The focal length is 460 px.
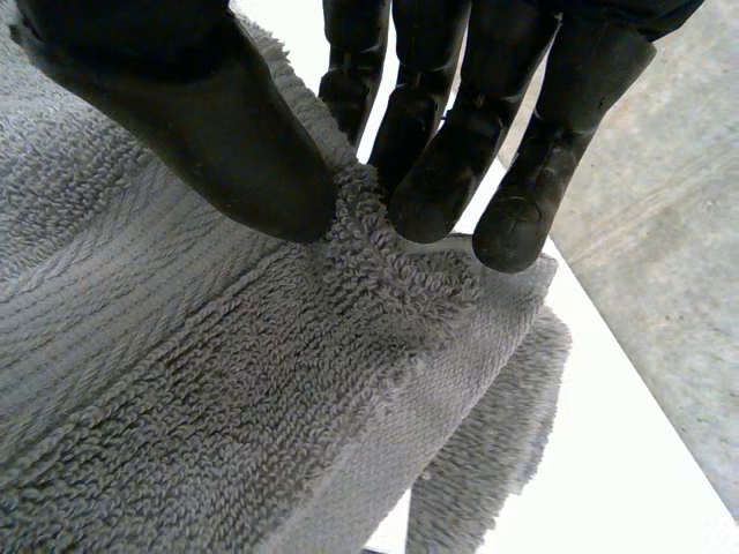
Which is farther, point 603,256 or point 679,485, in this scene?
point 603,256

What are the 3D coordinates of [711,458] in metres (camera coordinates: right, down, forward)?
(0.338, 0.181, 0.440)

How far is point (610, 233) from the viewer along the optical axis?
0.517 meters

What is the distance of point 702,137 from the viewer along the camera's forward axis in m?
0.461

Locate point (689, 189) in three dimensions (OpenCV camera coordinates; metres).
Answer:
(0.336, -0.086, 0.466)

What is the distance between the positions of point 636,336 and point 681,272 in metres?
0.080

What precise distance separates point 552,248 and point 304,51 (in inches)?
13.98

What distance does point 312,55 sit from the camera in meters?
0.388

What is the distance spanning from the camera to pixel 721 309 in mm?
442

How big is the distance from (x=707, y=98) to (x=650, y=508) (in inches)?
15.70

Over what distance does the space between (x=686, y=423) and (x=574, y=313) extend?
157 mm

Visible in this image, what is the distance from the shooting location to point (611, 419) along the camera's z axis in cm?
39.1

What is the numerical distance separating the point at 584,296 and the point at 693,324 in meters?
0.105

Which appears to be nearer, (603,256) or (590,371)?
(590,371)

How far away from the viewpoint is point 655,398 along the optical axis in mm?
474

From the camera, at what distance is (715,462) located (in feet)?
1.437

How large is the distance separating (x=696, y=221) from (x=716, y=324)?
0.348ft

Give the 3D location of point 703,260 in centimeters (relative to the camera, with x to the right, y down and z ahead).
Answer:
(34.2, -1.3, 45.5)

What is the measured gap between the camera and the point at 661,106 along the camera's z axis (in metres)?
0.489

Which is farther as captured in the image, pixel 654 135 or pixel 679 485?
pixel 654 135

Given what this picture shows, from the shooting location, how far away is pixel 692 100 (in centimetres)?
46.9
